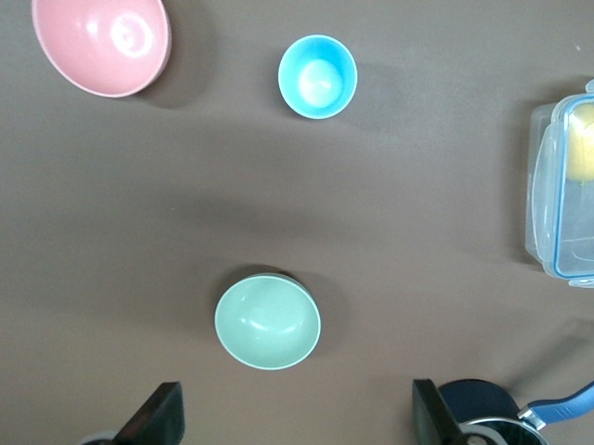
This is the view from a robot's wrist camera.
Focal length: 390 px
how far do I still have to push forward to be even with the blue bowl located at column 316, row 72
~308 millimeters
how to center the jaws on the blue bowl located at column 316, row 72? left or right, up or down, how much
5 millimeters to the right and 220 millimeters up
